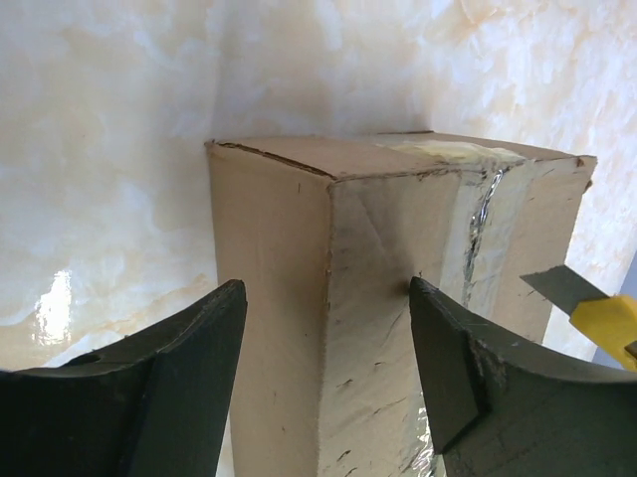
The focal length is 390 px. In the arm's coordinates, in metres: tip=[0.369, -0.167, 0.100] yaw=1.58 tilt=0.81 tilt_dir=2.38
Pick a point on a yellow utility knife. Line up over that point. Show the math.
Yellow utility knife: at (607, 318)
Spot straight below the gripper: (326, 289)
Error right in the image ≈ 0.065 m
Error up in the image ≈ -0.002 m
Image right, in the arm's axes = (cos(yaw), sin(yaw)) = (cos(1.58), sin(1.58)) = (-0.009, 1.000)
Image up, in the arm's axes = (-sin(yaw), cos(yaw)) = (-1.000, -0.009)
Move = error right × image right + error up × image up = 0.065 × (-0.009, 1.000) + (-0.002) × (-1.000, -0.009) = (0.001, 0.065) m
New position = tip + move = (0.369, -0.167) + (0.001, 0.065) = (0.370, -0.102) m
Length of the move = √(0.001² + 0.065²) = 0.065 m
Lined up already (within 0.02 m)? 0.065 ≥ 0.02, so no
